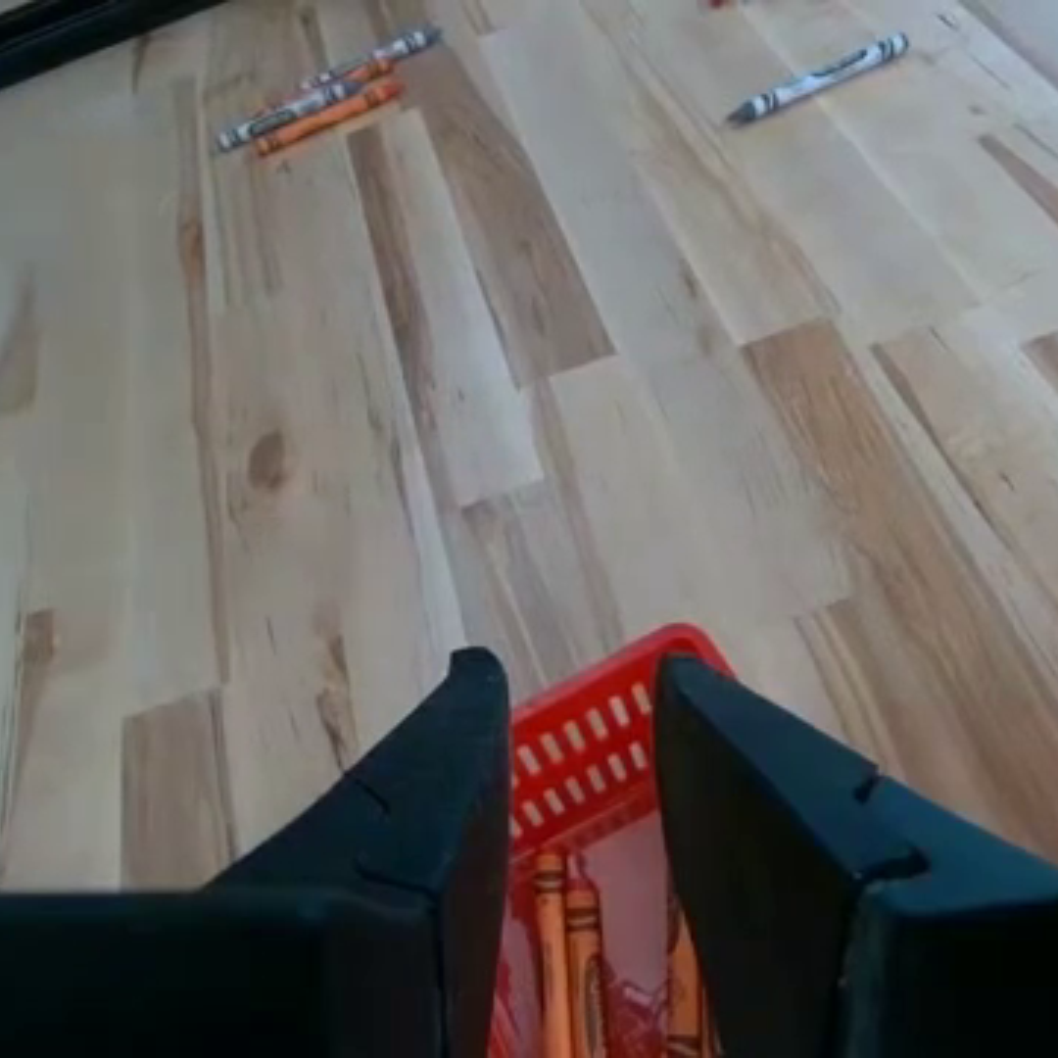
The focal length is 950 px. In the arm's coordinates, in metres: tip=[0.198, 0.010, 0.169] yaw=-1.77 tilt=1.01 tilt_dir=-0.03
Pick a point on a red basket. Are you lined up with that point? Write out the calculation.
Red basket: at (586, 806)
Spot straight below the gripper: (724, 986)
Gap right in the picture ≈ -0.032 m
Gap up in the picture ≈ 0.048 m
Picture right, in the arm's axes = (cos(yaw), sin(yaw)) = (cos(-1.77), sin(-1.77)) = (-0.198, -0.980)
Picture up, in the arm's axes = (-sin(yaw), cos(yaw)) = (0.980, -0.198)
Move = gap right × picture right + gap up × picture up = -0.032 × (-0.198, -0.980) + 0.048 × (0.980, -0.198) = (0.053, 0.022) m
Target = tip + move = (0.198, 0.010) + (0.053, 0.022) = (0.251, 0.032) m
Length of the move = √(0.053² + 0.022²) = 0.057 m
Lined up (within 0.02 m)? 0.057 ≥ 0.02, so no
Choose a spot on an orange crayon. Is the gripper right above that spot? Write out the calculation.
Orange crayon: at (553, 953)
Spot straight below the gripper: (724, 986)
Gap right in the picture ≈ -0.044 m
Gap up in the picture ≈ 0.009 m
Picture right, in the arm's axes = (cos(yaw), sin(yaw)) = (cos(-1.77), sin(-1.77)) = (-0.198, -0.980)
Picture up, in the arm's axes = (-sin(yaw), cos(yaw)) = (0.980, -0.198)
Move = gap right × picture right + gap up × picture up = -0.044 × (-0.198, -0.980) + 0.009 × (0.980, -0.198) = (0.018, 0.041) m
Target = tip + move = (0.198, 0.010) + (0.018, 0.041) = (0.216, 0.051) m
Length of the move = √(0.018² + 0.041²) = 0.045 m
Lined up (within 0.02 m)? 0.045 ≥ 0.02, so no
